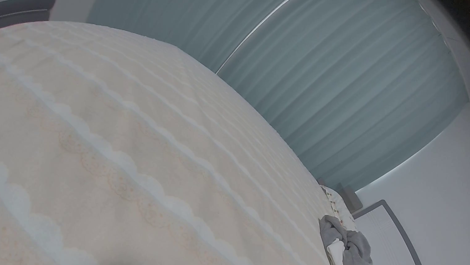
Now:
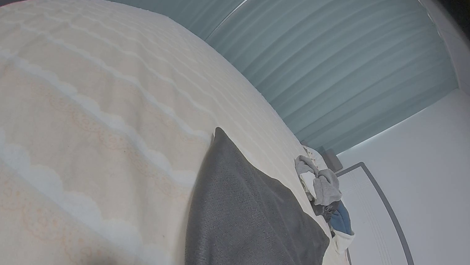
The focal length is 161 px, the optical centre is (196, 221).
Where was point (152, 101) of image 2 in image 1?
[49, 251]
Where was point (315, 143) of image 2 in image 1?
[332, 179]
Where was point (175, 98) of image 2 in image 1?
[118, 212]
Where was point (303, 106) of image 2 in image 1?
[320, 141]
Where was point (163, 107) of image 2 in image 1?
out of view
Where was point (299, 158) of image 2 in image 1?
[325, 219]
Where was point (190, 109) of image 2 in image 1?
[152, 230]
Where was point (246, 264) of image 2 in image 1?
out of view
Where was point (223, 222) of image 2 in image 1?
out of view
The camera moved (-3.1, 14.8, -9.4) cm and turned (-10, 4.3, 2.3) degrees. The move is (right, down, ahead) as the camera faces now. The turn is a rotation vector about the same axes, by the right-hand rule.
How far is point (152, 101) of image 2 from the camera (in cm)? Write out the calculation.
Match in image 1: (49, 251)
Lens distortion: too large to triangulate
Estimated depth ≈ 15.6 cm
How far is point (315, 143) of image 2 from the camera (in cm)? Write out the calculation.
Match in image 1: (332, 179)
Lens distortion: too large to triangulate
Estimated depth ≈ 137.6 cm
